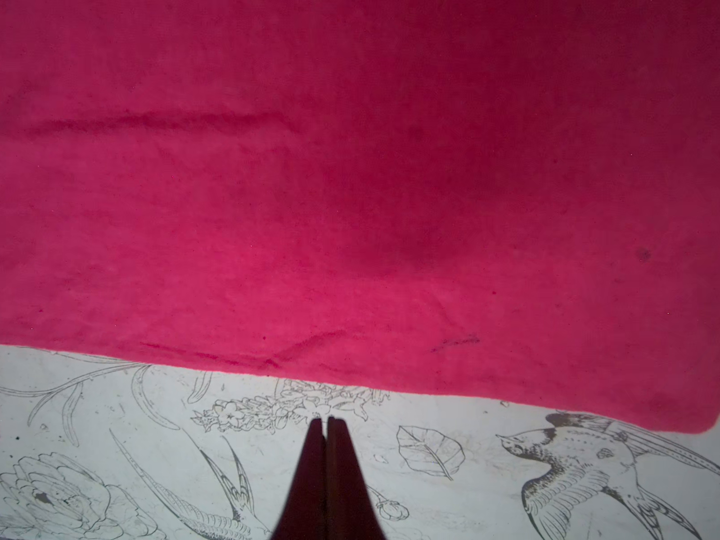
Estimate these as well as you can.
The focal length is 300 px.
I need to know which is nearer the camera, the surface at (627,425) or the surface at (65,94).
the surface at (65,94)
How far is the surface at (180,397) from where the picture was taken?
16.8 centimetres
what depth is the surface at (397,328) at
13.9 centimetres
